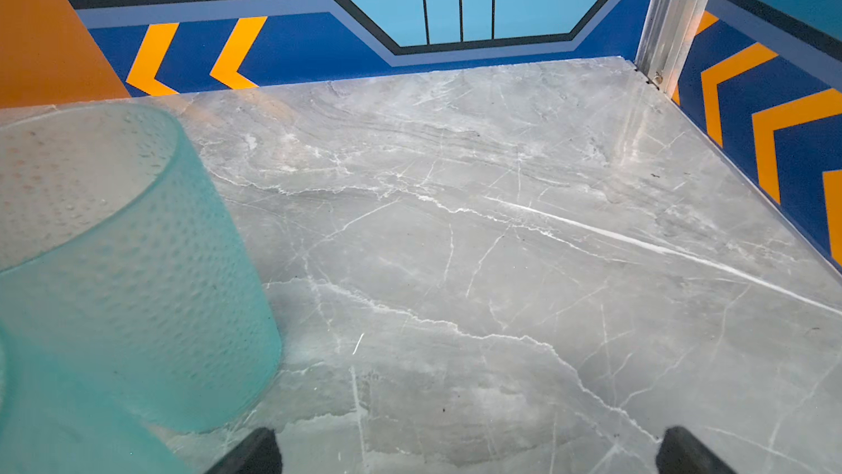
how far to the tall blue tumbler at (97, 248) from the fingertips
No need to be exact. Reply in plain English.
My estimate: 0.11 m.
